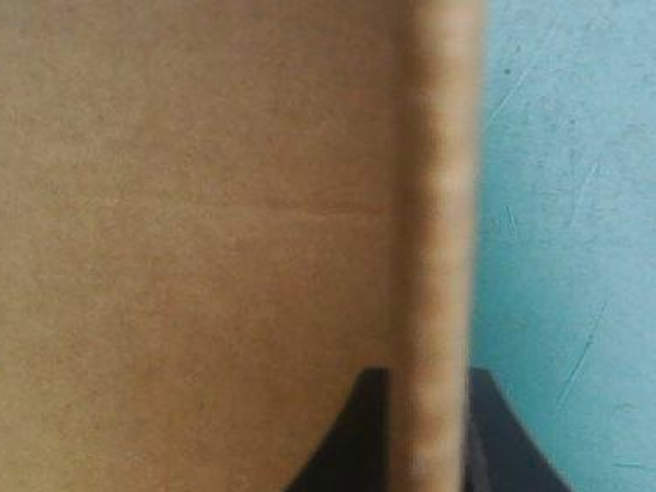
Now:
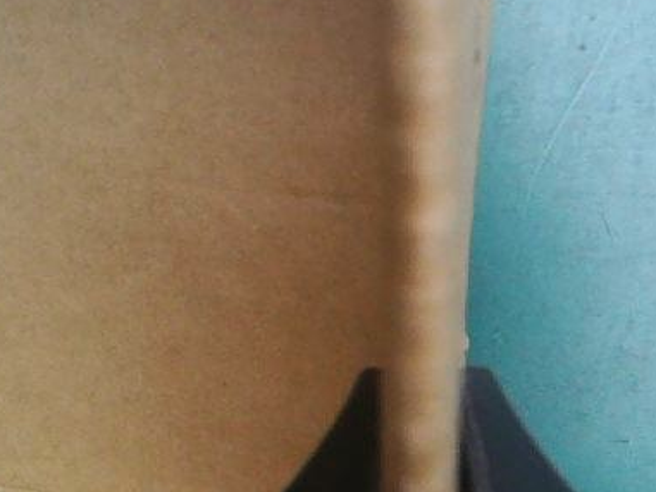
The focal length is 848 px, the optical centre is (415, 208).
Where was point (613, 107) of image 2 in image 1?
[525, 120]
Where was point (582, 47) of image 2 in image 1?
[507, 71]
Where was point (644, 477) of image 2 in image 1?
hidden
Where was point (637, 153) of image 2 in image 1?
[540, 159]
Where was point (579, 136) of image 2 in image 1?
[495, 140]
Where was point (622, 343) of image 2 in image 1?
[510, 310]
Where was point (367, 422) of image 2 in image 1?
on the gripper
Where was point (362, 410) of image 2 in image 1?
on the gripper
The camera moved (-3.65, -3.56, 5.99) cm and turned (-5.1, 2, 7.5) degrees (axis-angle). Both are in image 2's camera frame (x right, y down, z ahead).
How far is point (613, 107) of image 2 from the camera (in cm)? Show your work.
In image 1: (525, 120)
Lens distortion: small
Without the rotation = (525, 120) rotated by (5.1, -2, -7.5) degrees = (479, 32)
Shift in x = 479 - 613 = -134 px
Pixels from centre = 479 - 415 = 64 px
Depth = (focal length * move right - pixels from centre * move ahead) / shift = (848 * (-3.65) - 64 * 5.99) / (-134) = (-3095.2 - 383.36) / (-134) = -3478.56 / (-134) = 26.0 cm
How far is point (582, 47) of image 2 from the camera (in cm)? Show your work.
In image 1: (507, 71)
Lens distortion: small
Without the rotation = (507, 71) rotated by (5.1, -2, -7.5) degrees = (455, -16)
Shift in x = 455 - 582 = -127 px
Pixels from centre = 455 - 415 = 40 px
Depth = (focal length * move right - pixels from centre * move ahead) / shift = (848 * (-3.65) - 40 * 5.99) / (-127) = (-3095.2 - 239.6) / (-127) = -3334.8 / (-127) = 26.3 cm
